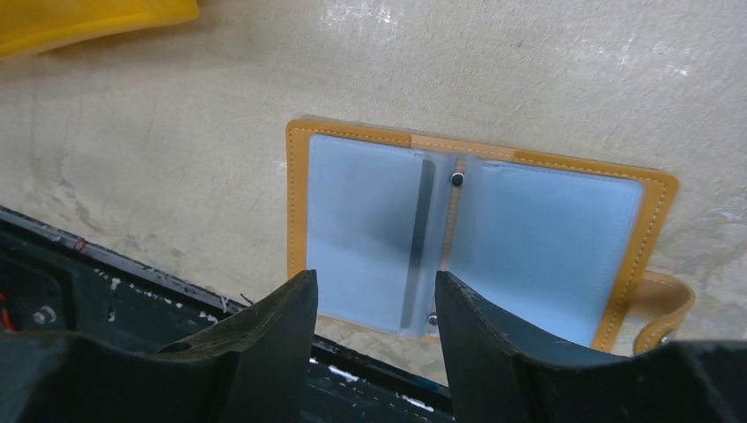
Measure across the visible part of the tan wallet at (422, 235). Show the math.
Actual size ≈ 16.1 cm
Endpoints: (288, 217), (645, 267)
Size in the image = √((645 - 288)² + (267 - 217)²) = 360 px
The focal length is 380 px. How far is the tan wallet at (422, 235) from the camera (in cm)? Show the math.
Depth = focal length × actual size / size in the image = 380 × 16.1 / 360 = 17.0 cm
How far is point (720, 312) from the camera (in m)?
0.15
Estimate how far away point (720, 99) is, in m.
0.13
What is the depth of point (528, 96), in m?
0.15
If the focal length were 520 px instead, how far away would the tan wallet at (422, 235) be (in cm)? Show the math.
Depth = focal length × actual size / size in the image = 520 × 16.1 / 360 = 23.3 cm
